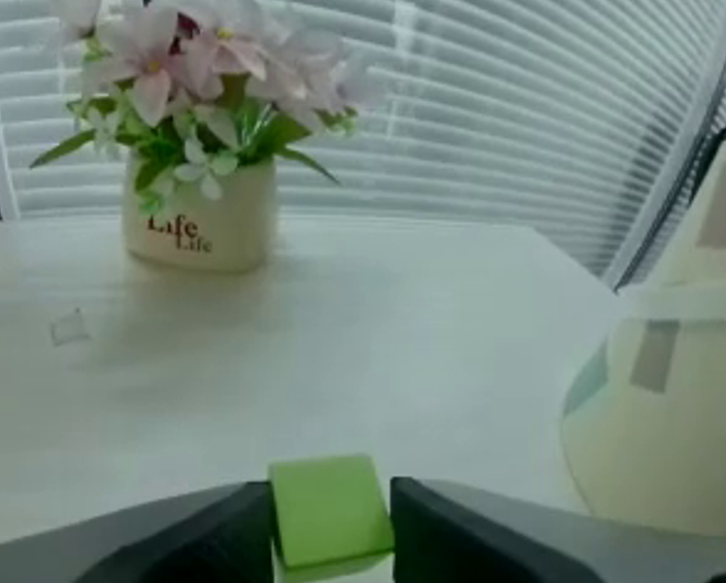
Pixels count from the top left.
* **the surface at <109, 228> observed depth:** 29.2 cm
* **farther one between the surface at <504, 258> and the surface at <267, 305>:** the surface at <504, 258>
* **the surface at <267, 305>–the surface at <406, 448> distance:** 13.6 cm
